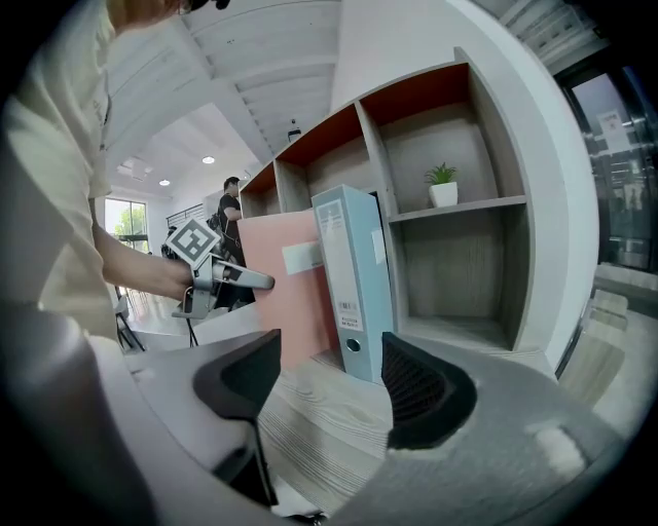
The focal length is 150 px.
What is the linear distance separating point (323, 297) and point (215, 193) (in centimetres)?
407.8

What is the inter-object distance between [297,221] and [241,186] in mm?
547

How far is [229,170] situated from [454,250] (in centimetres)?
546.6

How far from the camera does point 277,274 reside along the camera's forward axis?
28.5 centimetres

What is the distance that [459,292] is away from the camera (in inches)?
12.48

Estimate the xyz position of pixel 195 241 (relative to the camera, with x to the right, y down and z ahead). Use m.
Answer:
(-0.200, -0.025, 0.192)

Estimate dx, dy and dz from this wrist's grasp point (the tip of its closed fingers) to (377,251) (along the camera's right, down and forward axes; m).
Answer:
(0.092, -0.065, 0.151)

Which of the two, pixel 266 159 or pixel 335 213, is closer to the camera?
pixel 335 213

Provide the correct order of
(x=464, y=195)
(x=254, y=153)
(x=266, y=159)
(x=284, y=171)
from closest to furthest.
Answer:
(x=464, y=195)
(x=284, y=171)
(x=254, y=153)
(x=266, y=159)

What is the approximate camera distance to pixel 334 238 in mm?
212

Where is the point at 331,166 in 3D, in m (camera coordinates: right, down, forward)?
(0.012, -0.303, 0.472)

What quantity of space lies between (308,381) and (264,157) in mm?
3328

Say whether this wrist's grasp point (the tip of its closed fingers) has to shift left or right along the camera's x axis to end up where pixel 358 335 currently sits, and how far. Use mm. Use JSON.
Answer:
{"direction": "right", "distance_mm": 53}

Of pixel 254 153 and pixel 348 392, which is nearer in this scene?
pixel 348 392

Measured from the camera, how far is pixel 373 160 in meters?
0.265

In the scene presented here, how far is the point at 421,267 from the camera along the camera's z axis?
1.211 feet

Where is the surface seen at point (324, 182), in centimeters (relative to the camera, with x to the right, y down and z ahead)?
(-1.3, -26.1, 50.1)

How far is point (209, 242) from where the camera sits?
20.4cm

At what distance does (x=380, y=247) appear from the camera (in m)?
0.270

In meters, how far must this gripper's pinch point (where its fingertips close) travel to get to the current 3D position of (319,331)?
0.249

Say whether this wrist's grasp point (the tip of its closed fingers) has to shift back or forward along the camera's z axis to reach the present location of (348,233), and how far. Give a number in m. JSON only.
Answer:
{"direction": "forward", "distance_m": 0.093}

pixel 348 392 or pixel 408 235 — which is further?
pixel 408 235

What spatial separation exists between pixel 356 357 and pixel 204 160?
18.499 ft

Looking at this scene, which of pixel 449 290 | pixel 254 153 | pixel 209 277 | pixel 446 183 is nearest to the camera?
pixel 209 277

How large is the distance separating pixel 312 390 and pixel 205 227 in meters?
0.330

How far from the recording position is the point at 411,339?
0.233 feet

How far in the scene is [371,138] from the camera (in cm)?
25.9
